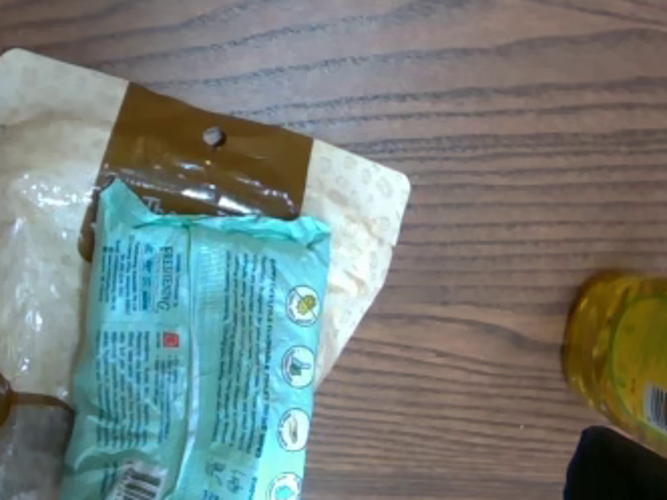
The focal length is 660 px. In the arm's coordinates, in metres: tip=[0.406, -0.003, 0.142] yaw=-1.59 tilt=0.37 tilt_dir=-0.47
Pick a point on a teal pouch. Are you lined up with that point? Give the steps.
Teal pouch: pixel (195, 362)
Going straight down, the gripper lands at: (182, 295)
Gap right in the image ≈ 0.004 m
Gap up in the image ≈ -0.021 m
Image right, in the arm's axes = (cos(yaw), sin(yaw)) = (cos(-1.59), sin(-1.59)) = (-0.019, -1.000)
Image up, in the arm's axes = (-sin(yaw), cos(yaw)) = (1.000, -0.019)
Move = gap right * image right + gap up * image up = 0.004 * (-0.019, -1.000) + (-0.021) * (1.000, -0.019) = (-0.021, -0.004) m
Goal = tip + move = (0.406, -0.003) + (-0.021, -0.004) = (0.385, -0.007) m
Distance to move = sqrt((-0.021)^2 + (-0.004)^2) = 0.021 m
Lined up (within 0.02 m)? 0.021 >= 0.02, so no
